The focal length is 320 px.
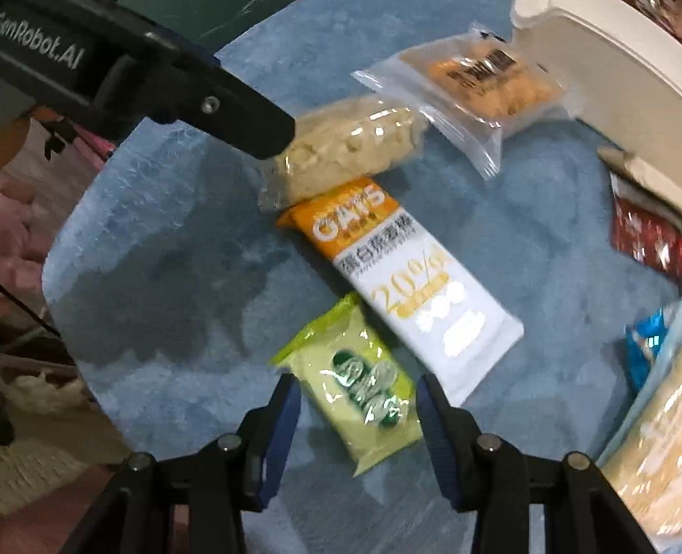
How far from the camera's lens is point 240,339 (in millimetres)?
152

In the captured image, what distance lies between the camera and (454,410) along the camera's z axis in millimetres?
88

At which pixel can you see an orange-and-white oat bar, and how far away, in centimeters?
(403,275), 13.2 centimeters

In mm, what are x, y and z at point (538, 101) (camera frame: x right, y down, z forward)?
(116, -109, 140)

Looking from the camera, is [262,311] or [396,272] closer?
[396,272]

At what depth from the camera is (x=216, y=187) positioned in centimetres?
18.5

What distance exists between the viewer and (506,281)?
14.3 centimetres

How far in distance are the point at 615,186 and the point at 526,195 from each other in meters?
0.071

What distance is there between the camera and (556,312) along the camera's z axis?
13.4 centimetres

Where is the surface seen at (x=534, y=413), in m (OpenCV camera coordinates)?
(0.093, 0.065, 0.121)

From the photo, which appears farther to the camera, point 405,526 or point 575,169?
point 575,169

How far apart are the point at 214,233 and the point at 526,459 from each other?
183 millimetres

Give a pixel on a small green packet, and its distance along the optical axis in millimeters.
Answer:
(362, 388), 124 millimeters

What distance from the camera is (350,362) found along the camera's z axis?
0.128 m

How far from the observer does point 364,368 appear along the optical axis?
0.126m

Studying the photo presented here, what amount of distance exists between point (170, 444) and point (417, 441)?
0.437 ft

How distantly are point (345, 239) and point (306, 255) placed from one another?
0.031 m

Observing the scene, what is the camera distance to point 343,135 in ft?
0.454

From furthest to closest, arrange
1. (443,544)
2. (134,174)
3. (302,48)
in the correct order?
(302,48) > (134,174) > (443,544)
